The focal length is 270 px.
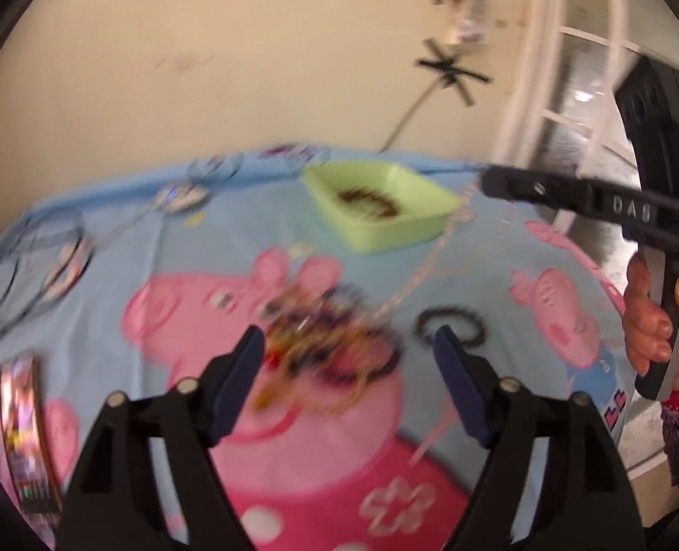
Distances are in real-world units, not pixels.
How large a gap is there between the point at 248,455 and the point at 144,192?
408 millimetres

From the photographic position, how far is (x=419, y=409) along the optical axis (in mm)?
176

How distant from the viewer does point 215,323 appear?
21.1 centimetres

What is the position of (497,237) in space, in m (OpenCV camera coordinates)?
(0.251, -0.059, 0.382)

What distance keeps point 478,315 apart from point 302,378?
7.16 inches

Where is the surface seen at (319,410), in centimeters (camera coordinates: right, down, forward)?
(-1.4, 9.2, 17.1)

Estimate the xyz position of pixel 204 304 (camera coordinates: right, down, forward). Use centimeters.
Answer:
(-12.1, 2.6, 22.4)

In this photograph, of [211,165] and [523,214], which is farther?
[523,214]

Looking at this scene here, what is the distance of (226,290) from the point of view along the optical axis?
24.0cm

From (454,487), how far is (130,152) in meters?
0.573

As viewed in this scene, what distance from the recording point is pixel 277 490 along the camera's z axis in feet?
0.409

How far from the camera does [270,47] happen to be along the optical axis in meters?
0.307

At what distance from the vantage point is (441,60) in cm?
40.2

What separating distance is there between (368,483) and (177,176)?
17.86 inches

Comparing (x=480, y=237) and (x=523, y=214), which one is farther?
(x=523, y=214)

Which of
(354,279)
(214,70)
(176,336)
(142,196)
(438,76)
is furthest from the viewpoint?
(438,76)

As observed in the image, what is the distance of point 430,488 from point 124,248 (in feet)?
1.274

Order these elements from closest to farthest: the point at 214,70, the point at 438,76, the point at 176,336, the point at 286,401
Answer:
1. the point at 286,401
2. the point at 176,336
3. the point at 214,70
4. the point at 438,76

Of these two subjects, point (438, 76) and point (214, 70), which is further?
point (438, 76)

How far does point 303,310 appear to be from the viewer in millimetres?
234

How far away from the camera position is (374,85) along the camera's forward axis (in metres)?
0.415

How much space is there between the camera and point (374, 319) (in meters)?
0.238

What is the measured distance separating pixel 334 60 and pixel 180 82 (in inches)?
10.10
